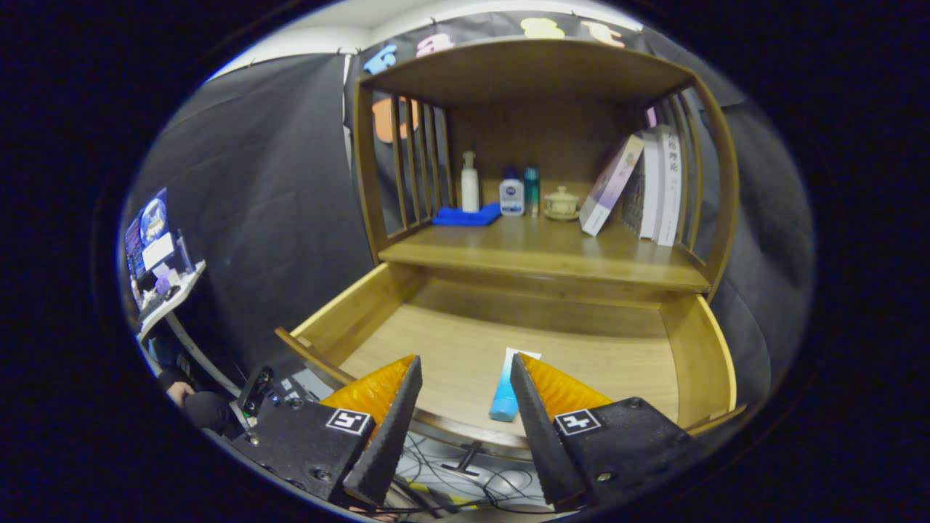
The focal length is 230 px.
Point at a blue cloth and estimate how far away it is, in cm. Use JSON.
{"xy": [450, 216], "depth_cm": 52.2}
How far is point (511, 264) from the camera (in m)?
0.313
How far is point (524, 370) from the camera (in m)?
0.118
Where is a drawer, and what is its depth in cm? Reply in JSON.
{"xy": [631, 336], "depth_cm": 29.1}
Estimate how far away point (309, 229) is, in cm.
87.0
